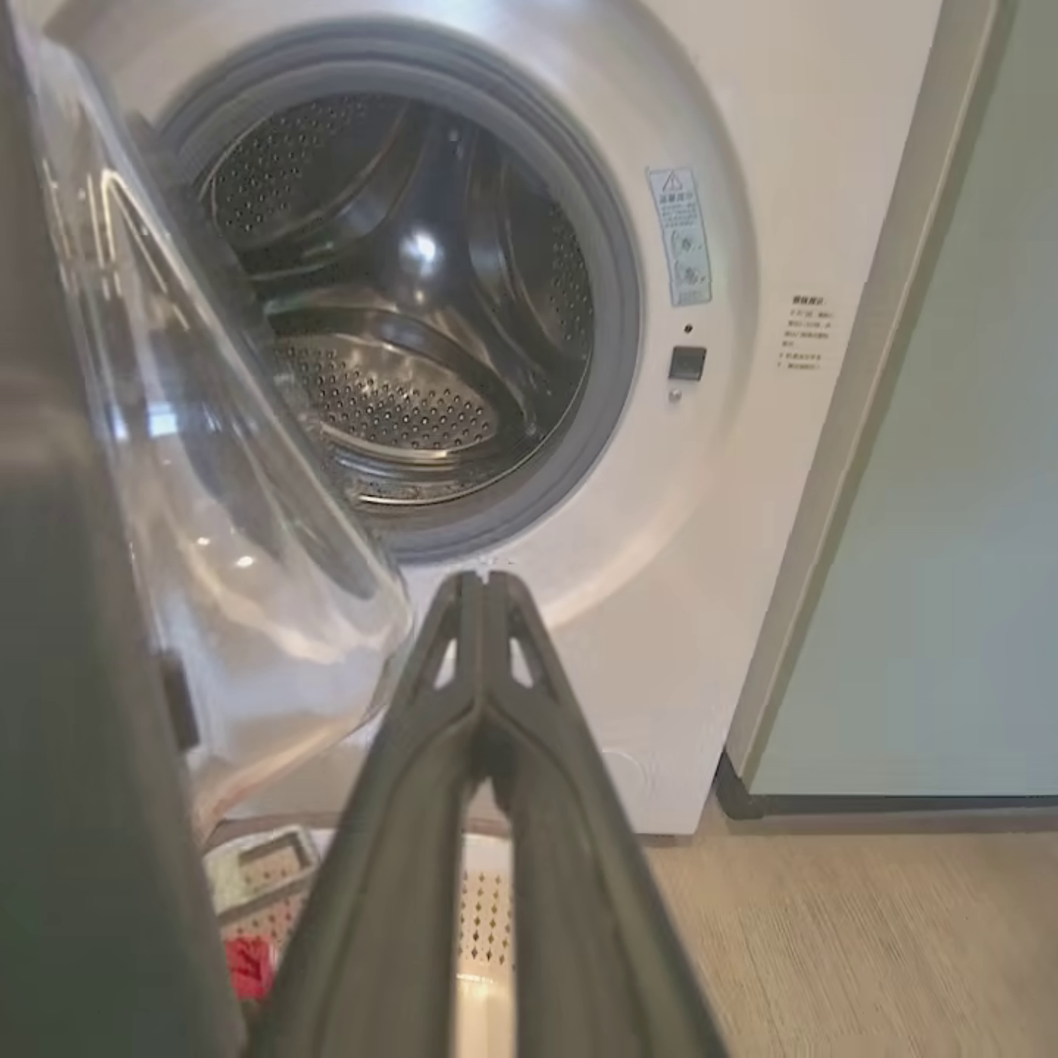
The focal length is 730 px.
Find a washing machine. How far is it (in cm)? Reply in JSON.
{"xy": [538, 193], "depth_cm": 42.1}
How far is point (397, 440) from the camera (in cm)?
48.8
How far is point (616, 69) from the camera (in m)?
0.389
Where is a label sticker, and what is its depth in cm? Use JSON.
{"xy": [675, 185], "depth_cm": 41.9}
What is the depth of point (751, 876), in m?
0.673
